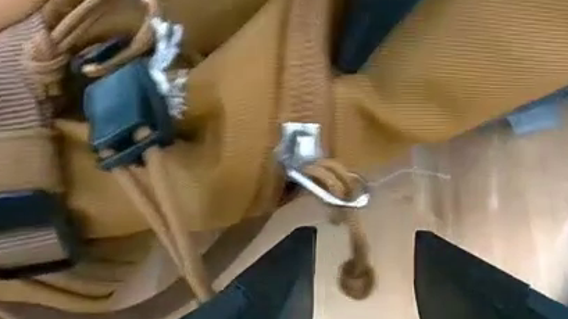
[request] What is the two-direction offset between the gripper axis and the black buckle @ (14,208)?
[1] right 3.6 inches, up 0.3 inches
[2] left 3.6 inches, up 0.3 inches
[reply] [2] left 3.6 inches, up 0.3 inches
[request] Forward gap along the tool axis between gripper tips and the black buckle @ (14,208)?
[reply] 0.5 inches
